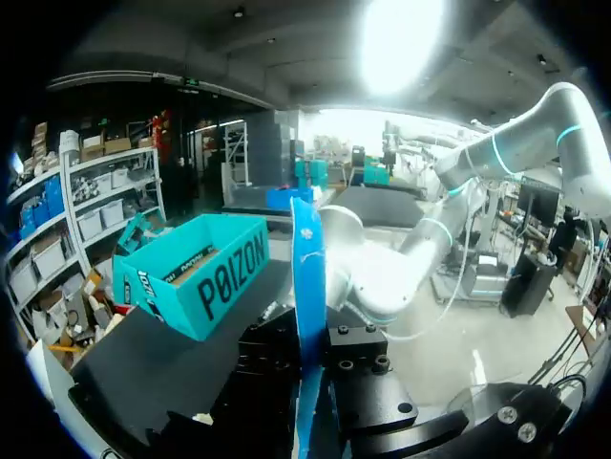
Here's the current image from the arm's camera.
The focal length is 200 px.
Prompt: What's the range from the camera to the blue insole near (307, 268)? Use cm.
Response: I'd say 8.6 centimeters.

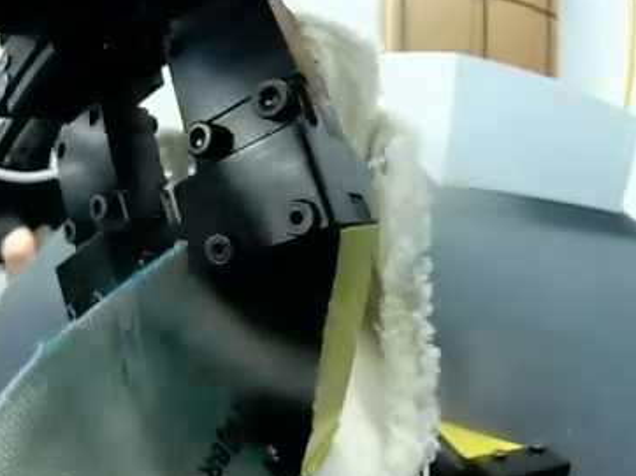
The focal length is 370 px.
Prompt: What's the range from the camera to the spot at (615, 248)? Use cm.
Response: I'd say 28.5 centimeters.

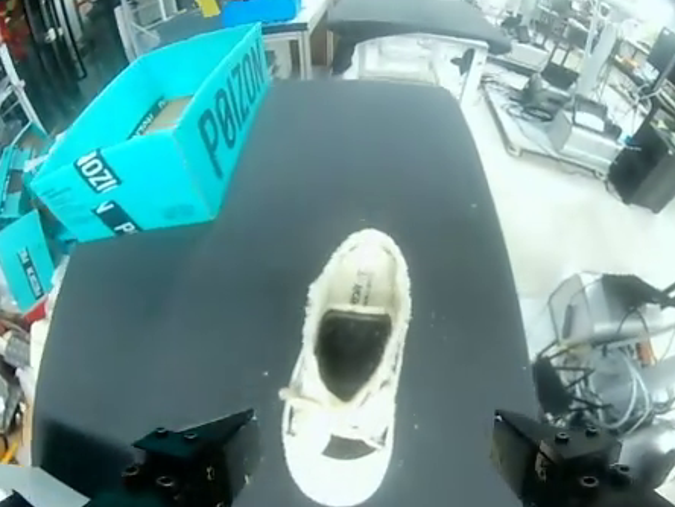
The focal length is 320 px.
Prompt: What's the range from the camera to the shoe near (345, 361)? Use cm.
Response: I'd say 23.4 centimeters.

